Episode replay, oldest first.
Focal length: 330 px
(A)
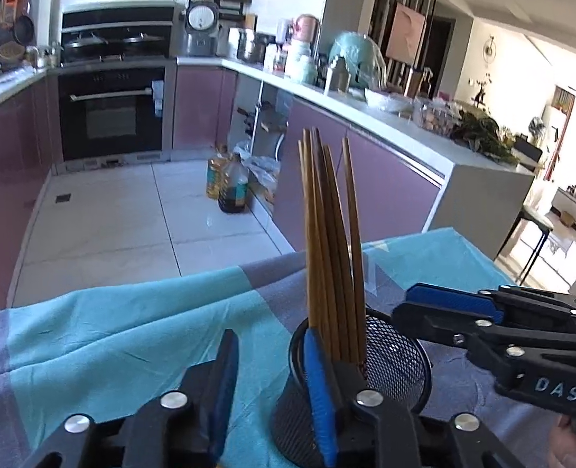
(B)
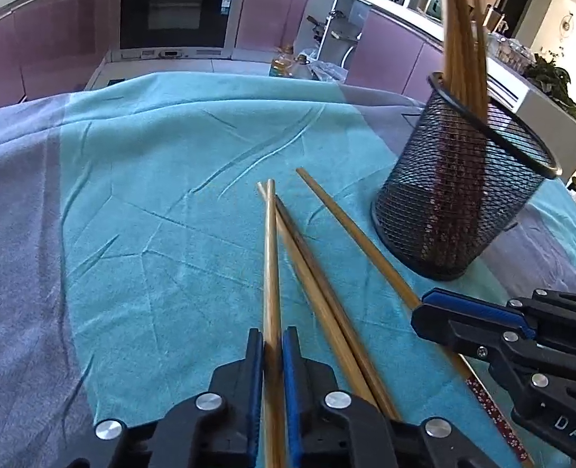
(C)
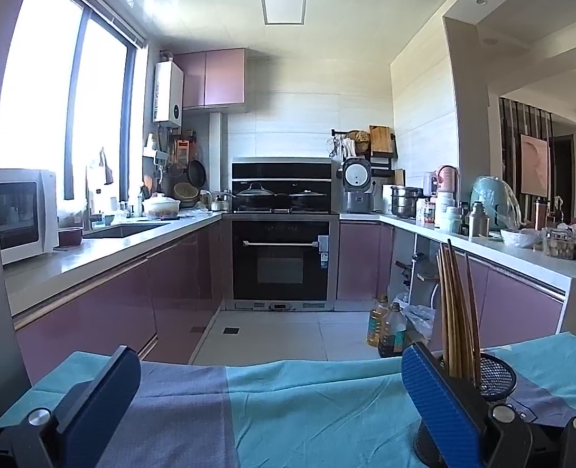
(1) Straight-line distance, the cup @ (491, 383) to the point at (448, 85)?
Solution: 2.08 meters.
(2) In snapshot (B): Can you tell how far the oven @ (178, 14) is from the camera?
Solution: 1.76 meters.
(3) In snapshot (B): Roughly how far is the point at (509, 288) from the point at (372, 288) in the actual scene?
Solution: 0.12 meters.
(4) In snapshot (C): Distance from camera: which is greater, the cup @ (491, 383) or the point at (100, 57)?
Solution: The point at (100, 57).
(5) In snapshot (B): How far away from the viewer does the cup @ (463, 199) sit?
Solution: 0.15 meters.
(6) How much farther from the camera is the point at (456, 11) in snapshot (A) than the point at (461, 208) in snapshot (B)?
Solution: 3.13 meters.
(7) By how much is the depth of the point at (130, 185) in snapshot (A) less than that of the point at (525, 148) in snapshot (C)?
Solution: 1.01 meters.
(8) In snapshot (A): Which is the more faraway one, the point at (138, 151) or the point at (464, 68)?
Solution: The point at (464, 68).
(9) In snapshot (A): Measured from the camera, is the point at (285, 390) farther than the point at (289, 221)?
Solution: No.
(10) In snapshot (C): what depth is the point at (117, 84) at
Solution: 2.02 meters.
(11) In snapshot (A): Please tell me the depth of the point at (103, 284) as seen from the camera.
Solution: 1.23 meters.
